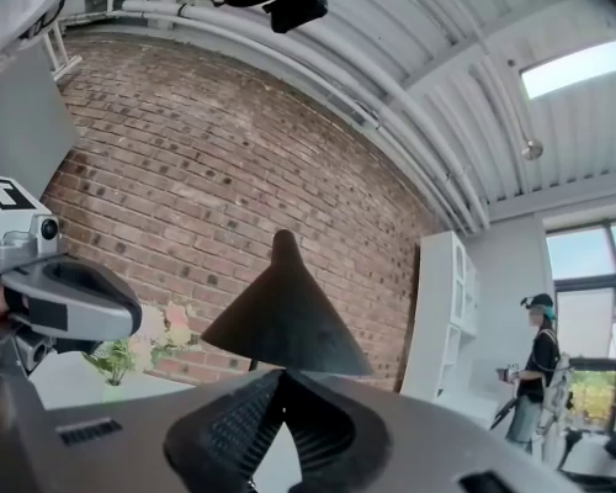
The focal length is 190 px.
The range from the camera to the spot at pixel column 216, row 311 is 0.617 meters.
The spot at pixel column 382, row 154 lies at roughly 1.522 meters from the camera.
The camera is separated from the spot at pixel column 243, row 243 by 0.734 meters.
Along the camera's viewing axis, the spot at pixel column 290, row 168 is 0.943 meters out.
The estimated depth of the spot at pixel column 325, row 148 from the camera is 1.131 meters.
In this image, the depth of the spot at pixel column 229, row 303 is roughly 0.652 meters.
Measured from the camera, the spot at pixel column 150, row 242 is 0.541 meters away.
